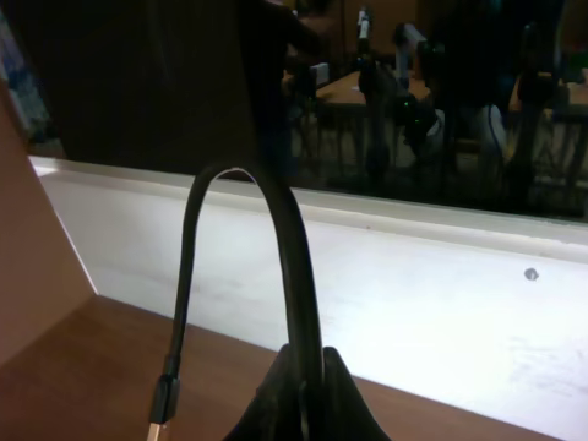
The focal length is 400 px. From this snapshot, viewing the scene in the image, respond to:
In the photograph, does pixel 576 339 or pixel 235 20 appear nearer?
pixel 576 339

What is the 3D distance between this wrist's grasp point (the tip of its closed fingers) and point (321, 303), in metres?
0.674

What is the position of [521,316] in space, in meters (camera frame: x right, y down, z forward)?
(0.339, 0.143, 0.574)

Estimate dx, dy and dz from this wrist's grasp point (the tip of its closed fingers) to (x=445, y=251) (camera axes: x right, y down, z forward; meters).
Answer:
(0.220, 0.012, 0.485)

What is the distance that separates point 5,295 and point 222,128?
0.658m

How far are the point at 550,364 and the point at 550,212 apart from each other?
0.236m

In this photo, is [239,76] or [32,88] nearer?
[239,76]

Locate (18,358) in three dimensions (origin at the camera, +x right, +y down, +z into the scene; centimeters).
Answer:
(-64.6, 32.4, 96.2)

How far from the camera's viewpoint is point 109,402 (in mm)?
828

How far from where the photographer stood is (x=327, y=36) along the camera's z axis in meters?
0.639

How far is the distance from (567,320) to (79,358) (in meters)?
0.987

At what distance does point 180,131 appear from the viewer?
2.624 feet

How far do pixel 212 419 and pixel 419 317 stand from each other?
44.0cm

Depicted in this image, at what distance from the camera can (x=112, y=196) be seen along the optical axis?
88.1 cm

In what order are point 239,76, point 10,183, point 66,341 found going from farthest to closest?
point 66,341 → point 10,183 → point 239,76

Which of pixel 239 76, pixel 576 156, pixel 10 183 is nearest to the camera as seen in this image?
pixel 576 156

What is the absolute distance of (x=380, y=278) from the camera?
66.1 centimetres

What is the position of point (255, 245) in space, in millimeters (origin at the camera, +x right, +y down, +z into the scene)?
(-72, 48, 760)

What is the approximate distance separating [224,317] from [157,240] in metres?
0.231

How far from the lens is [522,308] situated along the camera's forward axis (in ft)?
1.856

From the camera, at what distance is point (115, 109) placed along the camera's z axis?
0.856 meters

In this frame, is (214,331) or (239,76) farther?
(214,331)

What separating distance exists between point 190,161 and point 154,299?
401 mm

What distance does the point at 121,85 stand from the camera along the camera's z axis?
32.14 inches

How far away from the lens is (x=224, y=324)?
36.99 inches

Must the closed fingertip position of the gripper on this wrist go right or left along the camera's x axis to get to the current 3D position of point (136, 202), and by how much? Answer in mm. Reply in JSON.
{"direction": "left", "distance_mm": 334}

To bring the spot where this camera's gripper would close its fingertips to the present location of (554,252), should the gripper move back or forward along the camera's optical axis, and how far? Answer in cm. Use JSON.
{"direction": "forward", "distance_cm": 41.8}
